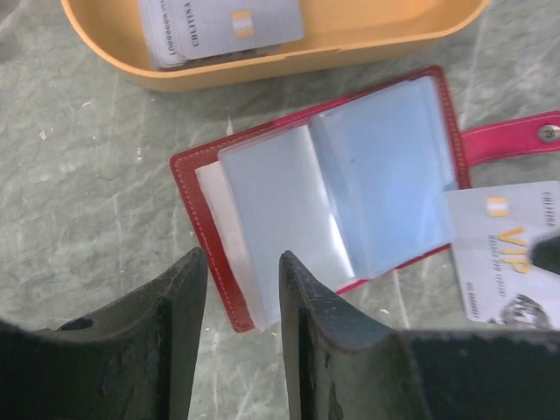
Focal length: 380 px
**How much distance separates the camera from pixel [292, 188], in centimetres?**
The camera is 19.8 cm from pixel [292, 188].

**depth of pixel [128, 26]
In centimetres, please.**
That's 17.8 cm.

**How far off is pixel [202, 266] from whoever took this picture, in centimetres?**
Depth: 13.9 cm.

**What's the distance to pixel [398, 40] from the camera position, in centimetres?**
Looks like 16.6 cm.

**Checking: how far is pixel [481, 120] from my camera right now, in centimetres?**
I'd say 22.9 cm.

